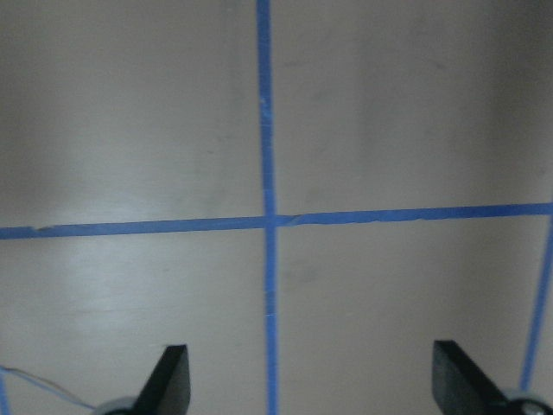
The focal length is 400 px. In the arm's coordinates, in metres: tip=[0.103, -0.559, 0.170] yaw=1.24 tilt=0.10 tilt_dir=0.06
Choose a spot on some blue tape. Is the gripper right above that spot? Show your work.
Blue tape: at (540, 304)
Spot straight below the gripper: (286, 237)
Gap right in the image ≈ 0.228 m
Gap up in the image ≈ -0.072 m
Image right, in the arm's axes = (cos(yaw), sin(yaw)) = (cos(1.24), sin(1.24)) = (0.325, 0.946)
Image up, in the arm's axes = (-sin(yaw), cos(yaw)) = (-0.946, 0.325)
Move = gap right × image right + gap up × image up = 0.228 × (0.325, 0.946) + (-0.072) × (-0.946, 0.325) = (0.142, 0.192) m
Goal = tip + move = (0.103, -0.559) + (0.142, 0.192) = (0.245, -0.367) m
Length of the move = √(0.142² + 0.192²) = 0.239 m
Lined up (within 0.02 m)? 0.239 ≥ 0.02, so no
